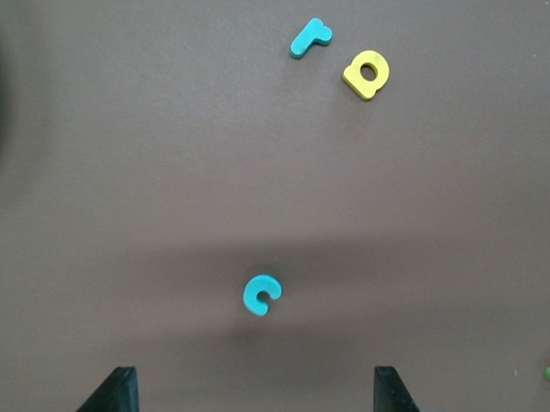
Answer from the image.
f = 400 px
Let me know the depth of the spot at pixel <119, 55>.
24.7cm.
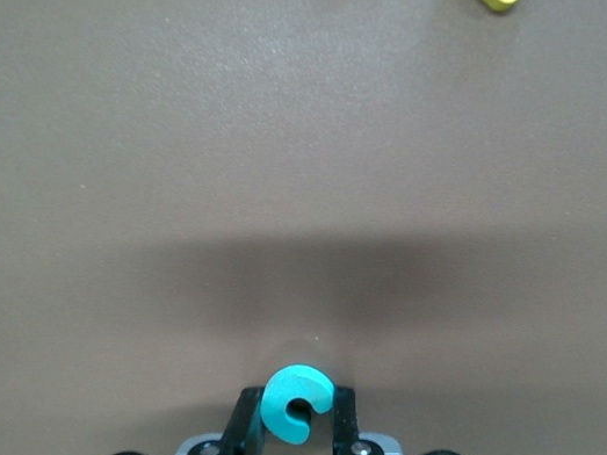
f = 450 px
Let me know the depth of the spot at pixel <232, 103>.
14.3cm.
